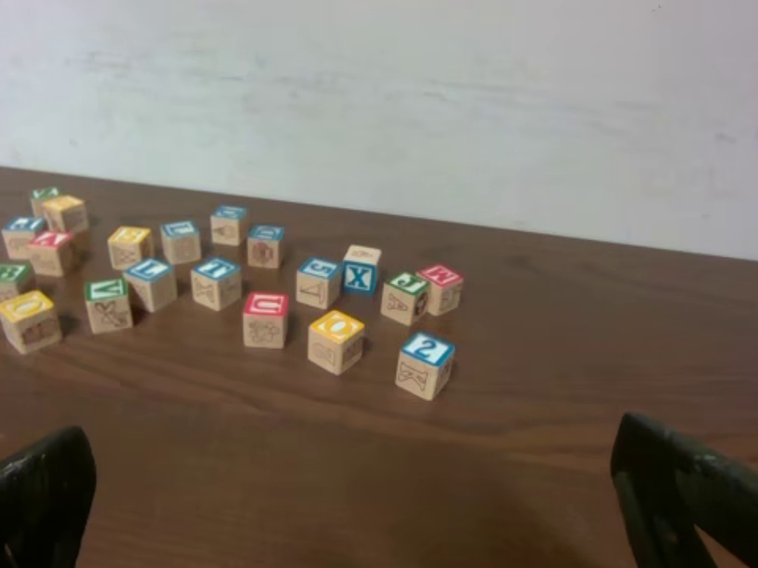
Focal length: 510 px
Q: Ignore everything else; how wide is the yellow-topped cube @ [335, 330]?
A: roughly 3.8 cm
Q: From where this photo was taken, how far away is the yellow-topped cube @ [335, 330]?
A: Roughly 36.3 cm.
